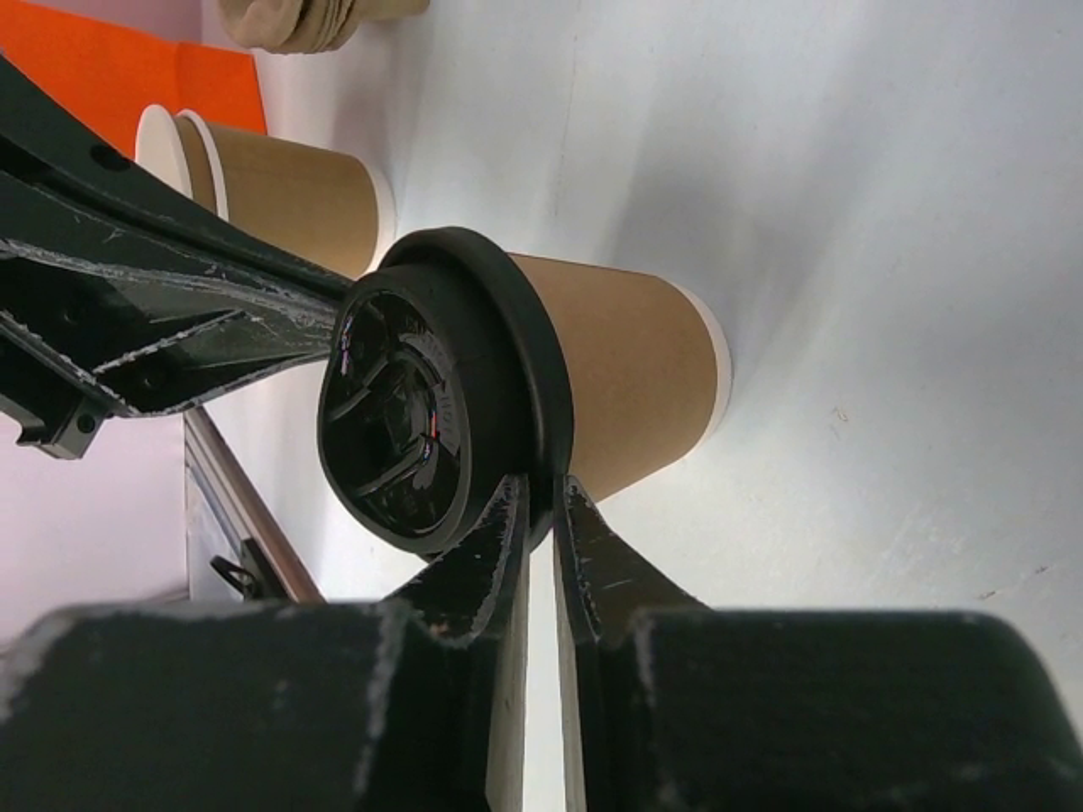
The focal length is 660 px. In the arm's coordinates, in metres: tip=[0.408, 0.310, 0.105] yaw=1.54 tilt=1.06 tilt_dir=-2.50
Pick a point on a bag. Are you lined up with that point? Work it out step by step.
Bag: pixel (104, 71)
Spot straight below the gripper: (631, 465)
Offset right in the picture ≈ -0.383 m
Offset up in the picture ≈ 0.187 m
Picture right, in the arm's axes = (cos(yaw), sin(yaw)) = (cos(1.54), sin(1.54)) = (0.031, 1.000)
Picture up, in the arm's axes = (-sin(yaw), cos(yaw)) = (-1.000, 0.031)
Move = offset right × picture right + offset up × picture up = -0.383 × (0.031, 1.000) + 0.187 × (-1.000, 0.031) = (-0.199, -0.377) m
Goal = tip + move = (0.408, 0.310) + (-0.199, -0.377) = (0.209, -0.067) m
Distance to move = √((-0.199)² + (-0.377)²) = 0.426 m
Lined up (within 0.02 m)? 0.426 ≥ 0.02, so no
